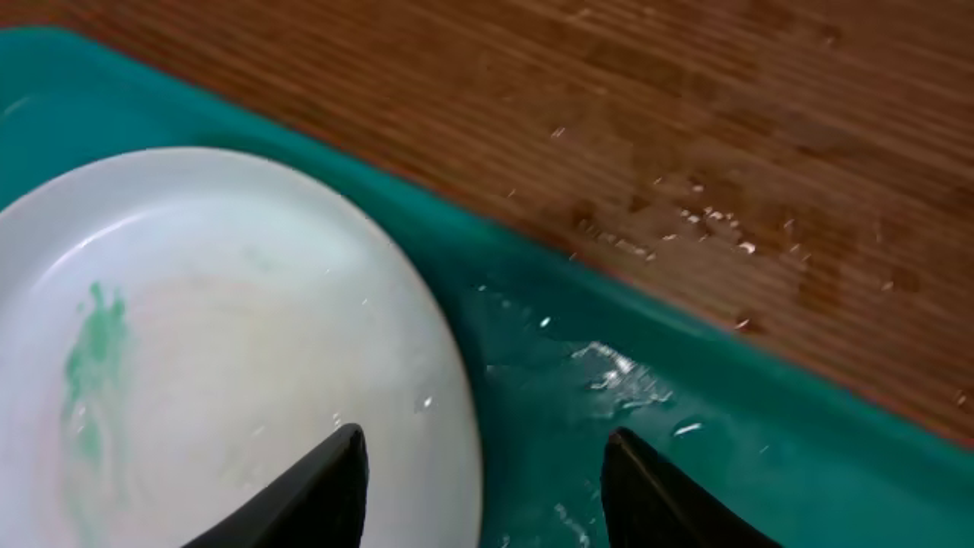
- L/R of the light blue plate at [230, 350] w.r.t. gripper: left
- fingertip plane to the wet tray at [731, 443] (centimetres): 3.6
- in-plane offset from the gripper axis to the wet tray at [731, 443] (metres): 0.071 to the right / 0.032 down
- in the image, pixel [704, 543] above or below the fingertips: below
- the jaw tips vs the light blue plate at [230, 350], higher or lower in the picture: lower
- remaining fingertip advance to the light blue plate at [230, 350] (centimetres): 5.5
